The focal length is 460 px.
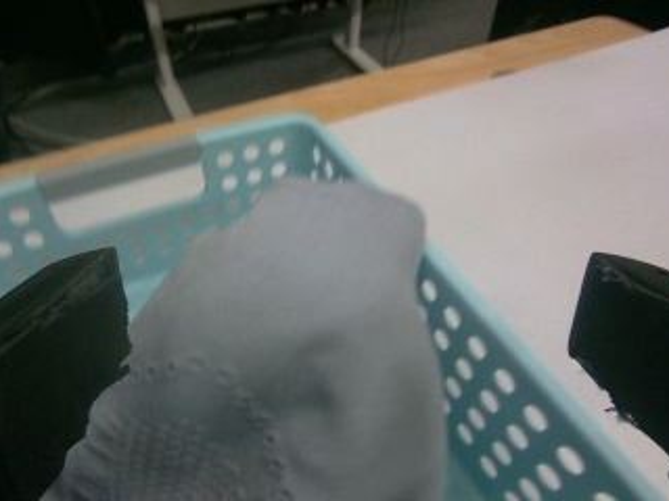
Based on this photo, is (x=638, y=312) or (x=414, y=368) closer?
(x=638, y=312)

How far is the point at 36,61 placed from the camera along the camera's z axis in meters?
1.523

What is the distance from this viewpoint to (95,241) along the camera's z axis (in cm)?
23.6

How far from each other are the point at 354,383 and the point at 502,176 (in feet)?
0.971

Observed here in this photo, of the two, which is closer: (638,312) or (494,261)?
(638,312)

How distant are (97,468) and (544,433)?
0.138 m

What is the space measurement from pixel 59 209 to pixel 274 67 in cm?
160.9

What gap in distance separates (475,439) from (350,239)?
0.400ft

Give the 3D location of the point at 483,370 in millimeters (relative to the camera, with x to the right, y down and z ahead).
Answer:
(56, 45, 173)

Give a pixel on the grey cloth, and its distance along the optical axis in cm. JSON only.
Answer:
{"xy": [302, 355], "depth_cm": 10.6}

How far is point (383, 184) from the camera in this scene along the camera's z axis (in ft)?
1.137

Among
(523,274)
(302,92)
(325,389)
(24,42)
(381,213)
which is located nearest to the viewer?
(325,389)

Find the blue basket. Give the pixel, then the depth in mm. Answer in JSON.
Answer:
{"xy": [492, 385], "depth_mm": 172}

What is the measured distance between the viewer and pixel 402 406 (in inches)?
4.56

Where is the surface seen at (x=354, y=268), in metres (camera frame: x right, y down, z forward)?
(0.005, 0.005, 0.116)

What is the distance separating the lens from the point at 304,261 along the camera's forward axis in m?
0.113

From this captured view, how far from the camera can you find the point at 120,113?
59.57 inches

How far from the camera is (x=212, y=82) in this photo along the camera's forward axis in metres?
1.679

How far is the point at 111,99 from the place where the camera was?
5.177ft
